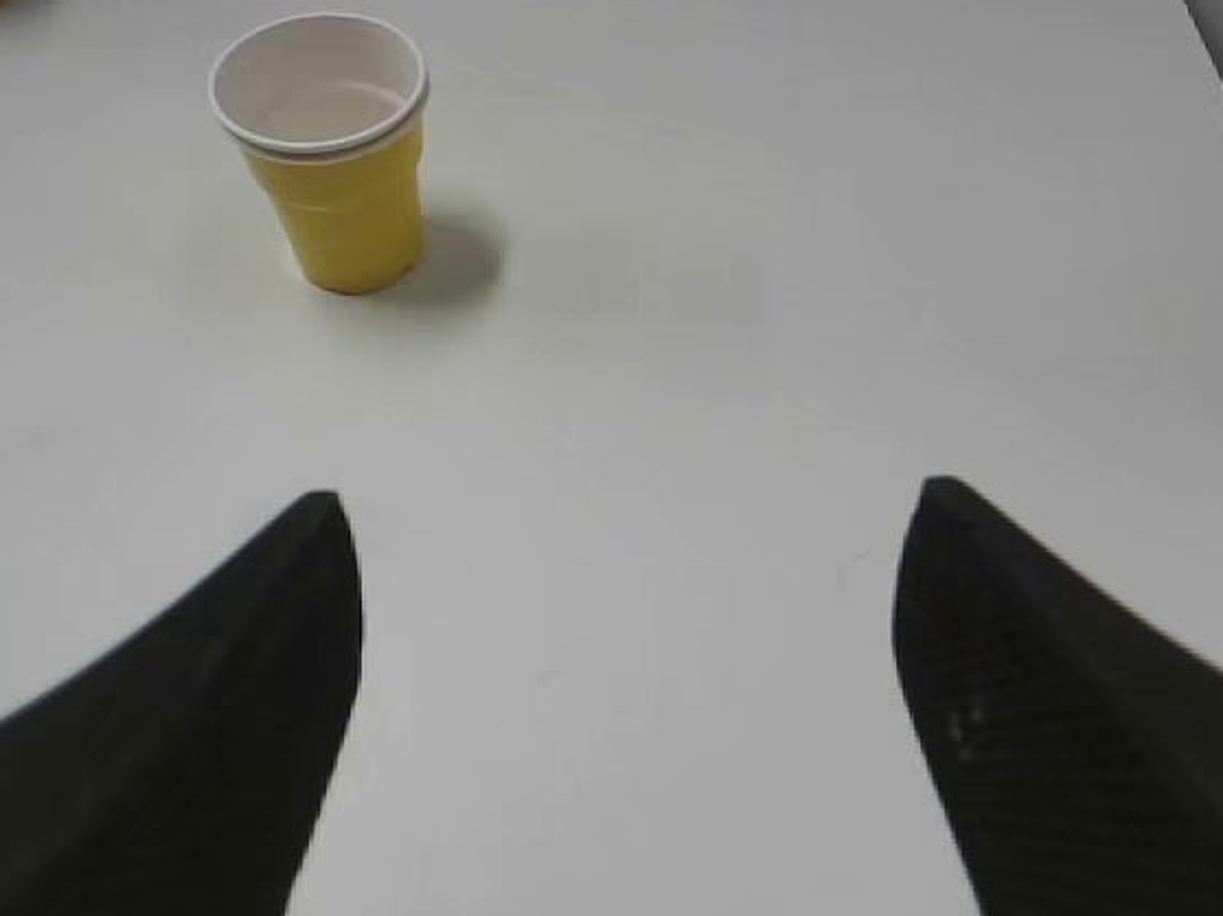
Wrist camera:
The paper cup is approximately 6.3 cm in width.
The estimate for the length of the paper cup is 9.7 cm.
